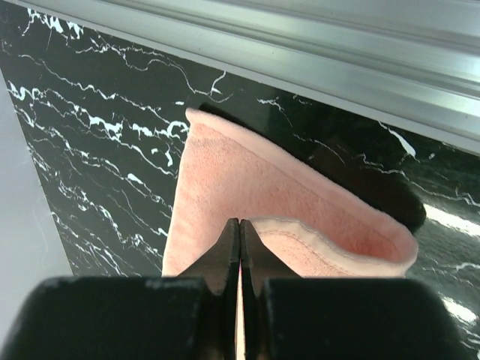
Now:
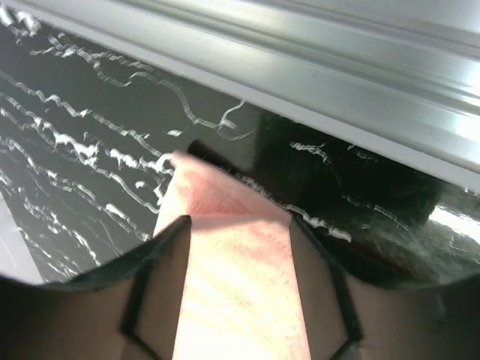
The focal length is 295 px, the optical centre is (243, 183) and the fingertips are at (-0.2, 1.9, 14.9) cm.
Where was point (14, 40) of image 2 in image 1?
[65, 43]
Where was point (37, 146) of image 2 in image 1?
[75, 130]
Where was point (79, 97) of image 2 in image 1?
[110, 83]
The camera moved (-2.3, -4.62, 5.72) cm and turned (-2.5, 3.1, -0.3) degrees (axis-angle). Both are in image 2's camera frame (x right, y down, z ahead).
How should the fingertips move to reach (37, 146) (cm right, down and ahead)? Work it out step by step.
Same point in image 1: (75, 130)
Lens distortion: small
Corrected for the turn = (75, 130) rotated by (2.5, -3.1, 0.3) degrees = (52, 114)
Shift in y = 114 − 146 = -32 px
Pixels from centre = 114 − 183 = -69 px
Depth = (focal length × move down − pixels from centre × move ahead) ÷ shift = (295 × (-4.62) − (-69) × 5.72) ÷ (-32) = (-1362.9 − (-394.68)) ÷ (-32) = -968.22 ÷ (-32) = 30.3 cm
Right of the camera ≈ -21.4 cm
Down from the camera ≈ -3.8 cm
Offset = (right, down, depth) − fingertips = (-21.4, -3.8, 30.3) − (-0.2, 1.9, 14.9) = (-21.2, -5.7, 15.4) cm
Between the fingers? no
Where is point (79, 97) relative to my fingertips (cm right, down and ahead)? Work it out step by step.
Same point in image 1: (110, 83)
Lens distortion: small
Corrected for the turn = (110, 83) rotated by (2.5, -3.1, 0.3) degrees = (89, 65)
Shift in y = 65 − 97 = -32 px
Pixels from centre = 65 − 183 = -118 px
Depth = (focal length × move down − pixels from centre × move ahead) ÷ shift = (295 × (-4.62) − (-118) × 5.72) ÷ (-32) = (-1362.9 − (-674.96)) ÷ (-32) = -687.94 ÷ (-32) = 21.5 cm
Right of the camera ≈ -12.2 cm
Down from the camera ≈ -6.3 cm
Offset = (right, down, depth) − fingertips = (-12.2, -6.3, 21.5) − (-0.2, 1.9, 14.9) = (-12.0, -8.2, 6.6) cm
Between the fingers? no
